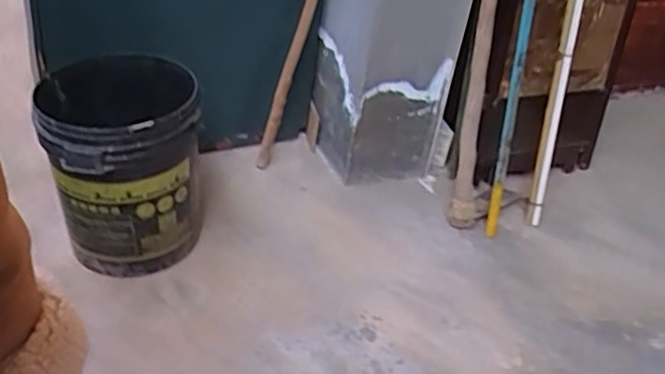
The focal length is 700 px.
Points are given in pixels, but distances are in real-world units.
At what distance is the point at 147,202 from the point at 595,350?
3.234 ft

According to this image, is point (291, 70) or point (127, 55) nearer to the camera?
point (127, 55)

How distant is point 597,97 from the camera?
5.797 feet

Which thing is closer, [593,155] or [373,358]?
[373,358]

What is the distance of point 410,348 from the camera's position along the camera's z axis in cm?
141.1

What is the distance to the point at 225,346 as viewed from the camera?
1383mm

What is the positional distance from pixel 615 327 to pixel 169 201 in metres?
1.00

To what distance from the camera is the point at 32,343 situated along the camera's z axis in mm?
425

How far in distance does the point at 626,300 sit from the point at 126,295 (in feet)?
3.58

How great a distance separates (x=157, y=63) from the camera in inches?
54.84

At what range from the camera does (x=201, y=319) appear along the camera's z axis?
1.43 metres

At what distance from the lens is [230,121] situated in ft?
5.82

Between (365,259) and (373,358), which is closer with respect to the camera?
(373,358)

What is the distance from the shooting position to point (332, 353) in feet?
4.58

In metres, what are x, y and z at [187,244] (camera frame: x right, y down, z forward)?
(-0.312, 0.125, 1.508)

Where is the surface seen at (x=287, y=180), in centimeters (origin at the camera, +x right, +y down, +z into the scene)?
(-10.9, -1.7, 170.4)

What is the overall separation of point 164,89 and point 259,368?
57.6 centimetres

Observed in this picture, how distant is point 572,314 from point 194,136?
899 millimetres

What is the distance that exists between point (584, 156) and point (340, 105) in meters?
0.72

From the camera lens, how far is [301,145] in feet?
5.92

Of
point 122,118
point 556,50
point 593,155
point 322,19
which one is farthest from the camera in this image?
point 593,155

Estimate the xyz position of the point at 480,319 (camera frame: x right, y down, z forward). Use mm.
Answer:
(311, 280, 1475)

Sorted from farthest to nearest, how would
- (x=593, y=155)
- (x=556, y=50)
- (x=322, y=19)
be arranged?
(x=593, y=155)
(x=322, y=19)
(x=556, y=50)
